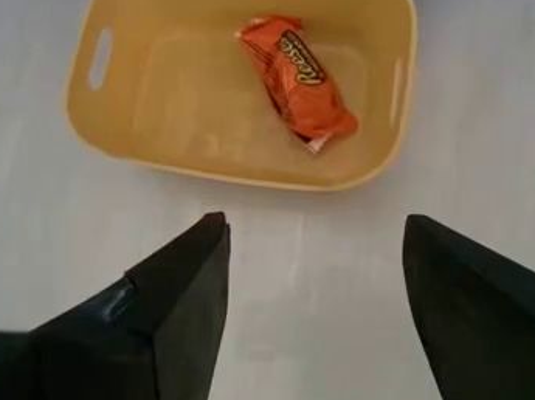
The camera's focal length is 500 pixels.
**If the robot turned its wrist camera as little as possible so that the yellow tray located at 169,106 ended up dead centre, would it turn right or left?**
left

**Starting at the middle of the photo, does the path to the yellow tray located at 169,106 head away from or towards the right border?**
away from

